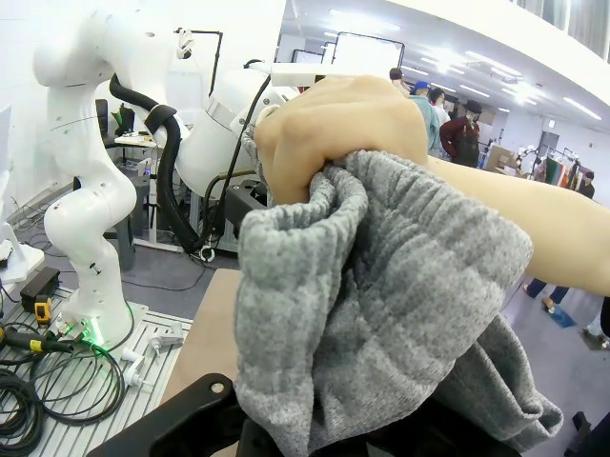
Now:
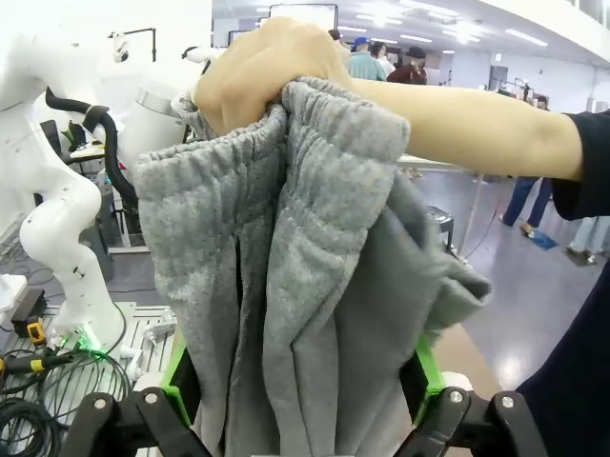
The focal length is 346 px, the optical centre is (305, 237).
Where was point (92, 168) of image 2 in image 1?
[135, 155]
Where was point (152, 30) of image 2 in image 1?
[219, 34]
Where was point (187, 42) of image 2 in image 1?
[251, 53]
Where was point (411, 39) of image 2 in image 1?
[470, 91]
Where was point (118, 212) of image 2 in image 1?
[151, 206]
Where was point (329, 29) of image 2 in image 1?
[392, 66]
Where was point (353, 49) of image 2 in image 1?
[412, 92]
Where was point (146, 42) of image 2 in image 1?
[211, 44]
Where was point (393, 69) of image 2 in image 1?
[447, 118]
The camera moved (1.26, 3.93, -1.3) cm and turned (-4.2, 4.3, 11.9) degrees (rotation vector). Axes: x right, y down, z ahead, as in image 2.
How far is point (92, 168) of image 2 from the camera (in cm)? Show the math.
Same point in image 1: (135, 155)
Lens distortion: too large to triangulate
Depth by eye ≈ 307.2 cm
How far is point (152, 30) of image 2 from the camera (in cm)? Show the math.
Same point in image 1: (219, 34)
Lens distortion: too large to triangulate
Depth by eye ≈ 195.6 cm
